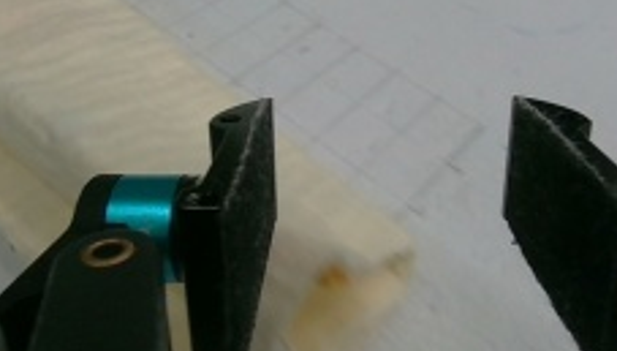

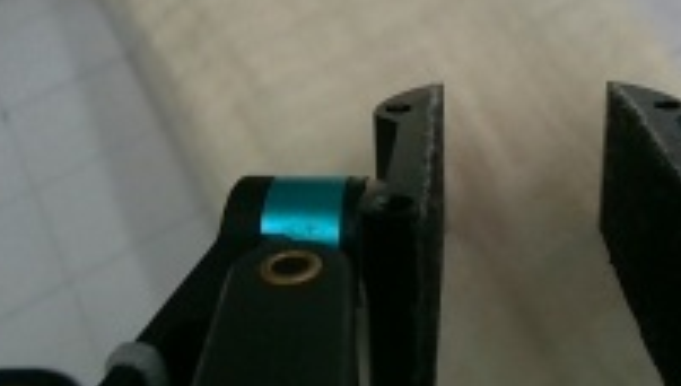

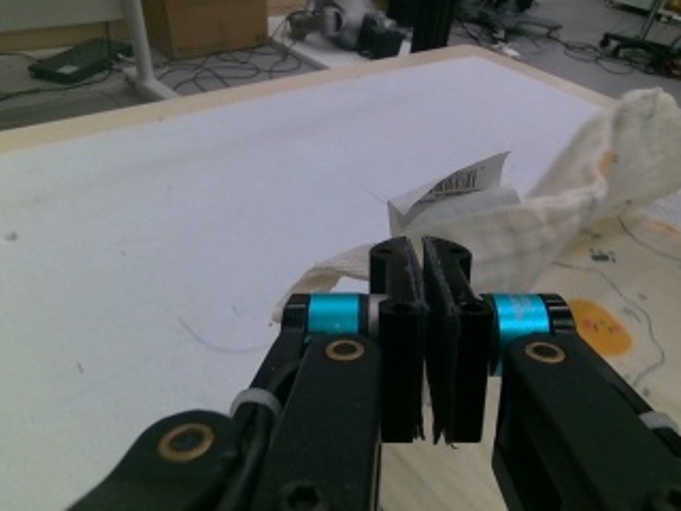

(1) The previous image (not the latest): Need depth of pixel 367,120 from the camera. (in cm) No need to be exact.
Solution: 11 cm.
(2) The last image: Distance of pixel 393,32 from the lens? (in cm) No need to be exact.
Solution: 223 cm.
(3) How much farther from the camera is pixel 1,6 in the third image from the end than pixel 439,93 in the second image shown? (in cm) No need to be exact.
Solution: 10 cm.
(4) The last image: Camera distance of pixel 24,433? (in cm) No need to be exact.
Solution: 17 cm.
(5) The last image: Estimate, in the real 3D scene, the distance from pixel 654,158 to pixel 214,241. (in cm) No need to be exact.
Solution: 24 cm.
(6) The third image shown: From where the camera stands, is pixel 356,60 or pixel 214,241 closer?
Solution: Pixel 214,241.
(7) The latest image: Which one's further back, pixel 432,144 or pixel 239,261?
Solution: Pixel 432,144.
